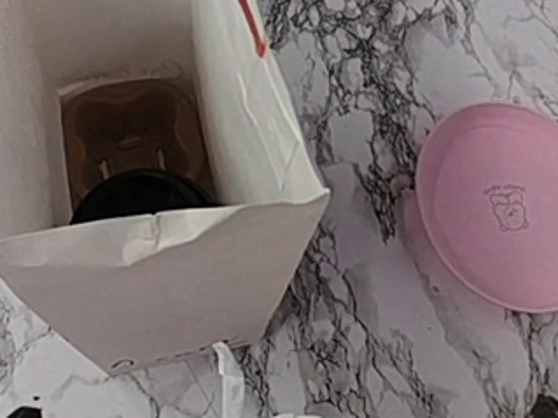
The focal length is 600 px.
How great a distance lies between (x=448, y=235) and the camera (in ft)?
1.601

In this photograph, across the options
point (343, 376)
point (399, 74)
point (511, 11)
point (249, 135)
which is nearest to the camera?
point (249, 135)

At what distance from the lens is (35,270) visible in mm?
179

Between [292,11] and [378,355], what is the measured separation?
33.5cm

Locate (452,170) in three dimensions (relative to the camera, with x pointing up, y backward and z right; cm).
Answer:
(3.2, -51.4, 15.1)

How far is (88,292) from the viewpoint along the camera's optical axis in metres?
0.209

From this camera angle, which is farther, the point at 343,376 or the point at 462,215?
the point at 462,215

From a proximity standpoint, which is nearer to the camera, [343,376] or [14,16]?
[14,16]

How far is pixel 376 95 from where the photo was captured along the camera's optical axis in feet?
1.778

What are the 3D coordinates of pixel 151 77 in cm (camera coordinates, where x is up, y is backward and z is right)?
(9.9, -44.6, -9.8)

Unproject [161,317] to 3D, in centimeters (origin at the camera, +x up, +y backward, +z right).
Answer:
(-5.0, -27.1, -5.3)

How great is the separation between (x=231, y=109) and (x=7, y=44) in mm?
116

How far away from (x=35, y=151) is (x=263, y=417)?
0.789 ft

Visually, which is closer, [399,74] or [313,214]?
[313,214]

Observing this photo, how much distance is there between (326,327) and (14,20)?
0.302 m

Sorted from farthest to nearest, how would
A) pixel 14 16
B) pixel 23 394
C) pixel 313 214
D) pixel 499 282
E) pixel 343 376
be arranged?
pixel 499 282 > pixel 343 376 > pixel 23 394 > pixel 14 16 > pixel 313 214

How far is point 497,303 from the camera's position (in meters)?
0.443

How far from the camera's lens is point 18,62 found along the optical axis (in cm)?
29.3

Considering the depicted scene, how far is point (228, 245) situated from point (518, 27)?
0.540 metres

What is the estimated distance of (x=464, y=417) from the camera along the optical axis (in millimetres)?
432

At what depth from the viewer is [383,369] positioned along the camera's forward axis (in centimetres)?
44.0

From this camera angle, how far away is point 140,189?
0.336 m

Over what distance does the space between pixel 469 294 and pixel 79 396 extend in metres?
0.310
